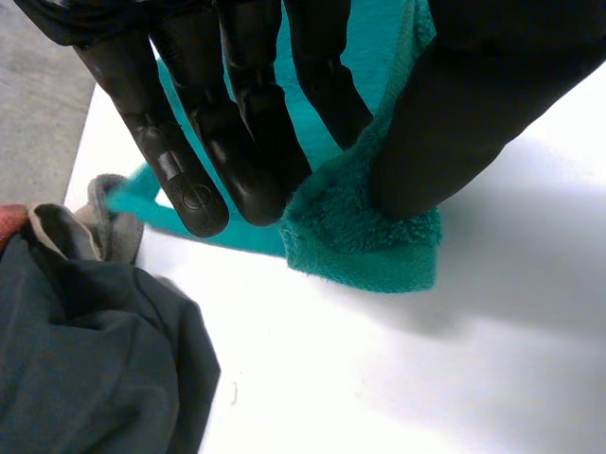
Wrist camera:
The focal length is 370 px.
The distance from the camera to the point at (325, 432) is 20.2cm.
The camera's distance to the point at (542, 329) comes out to 15.9cm.
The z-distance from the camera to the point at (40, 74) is 62.3cm.
